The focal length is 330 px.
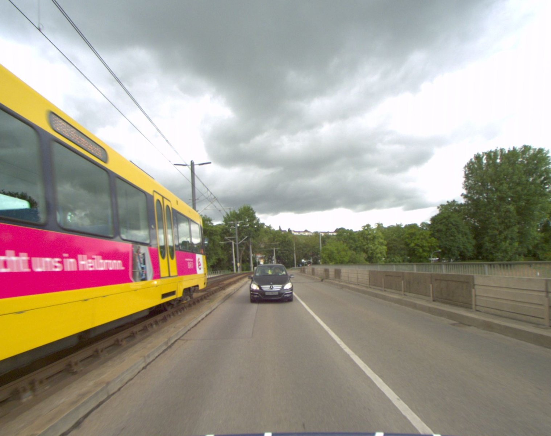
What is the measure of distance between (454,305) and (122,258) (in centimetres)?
834

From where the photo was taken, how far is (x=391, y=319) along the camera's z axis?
9.51 meters

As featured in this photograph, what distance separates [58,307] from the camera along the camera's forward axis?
3739mm

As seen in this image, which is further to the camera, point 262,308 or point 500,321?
point 262,308

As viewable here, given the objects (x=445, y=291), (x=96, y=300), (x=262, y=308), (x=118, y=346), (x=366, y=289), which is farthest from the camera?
(x=366, y=289)

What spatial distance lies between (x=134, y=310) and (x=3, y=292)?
9.97 feet

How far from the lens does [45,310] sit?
3525mm

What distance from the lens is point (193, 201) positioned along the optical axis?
2574cm

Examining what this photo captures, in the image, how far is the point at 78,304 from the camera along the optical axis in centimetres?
417

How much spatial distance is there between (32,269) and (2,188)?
3.78 metres

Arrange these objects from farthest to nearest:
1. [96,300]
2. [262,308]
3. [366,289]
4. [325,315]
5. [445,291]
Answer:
[366,289] → [262,308] → [325,315] → [445,291] → [96,300]

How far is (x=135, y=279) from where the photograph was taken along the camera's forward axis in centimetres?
601

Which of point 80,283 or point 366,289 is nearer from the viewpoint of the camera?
point 80,283

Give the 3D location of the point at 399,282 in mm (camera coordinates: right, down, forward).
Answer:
(4757, 2500, 12554)

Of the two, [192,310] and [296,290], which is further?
[296,290]

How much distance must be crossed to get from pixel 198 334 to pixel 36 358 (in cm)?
468

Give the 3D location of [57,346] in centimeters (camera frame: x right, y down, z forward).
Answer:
(-262, 153, 371)

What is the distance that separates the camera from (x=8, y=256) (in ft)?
10.4

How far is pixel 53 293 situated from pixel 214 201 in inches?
879

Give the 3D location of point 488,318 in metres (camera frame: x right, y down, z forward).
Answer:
(4.87, 2.30, 7.38)

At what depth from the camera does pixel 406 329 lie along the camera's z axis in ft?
26.8

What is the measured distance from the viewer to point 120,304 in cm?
533

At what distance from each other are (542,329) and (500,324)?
3.99 feet
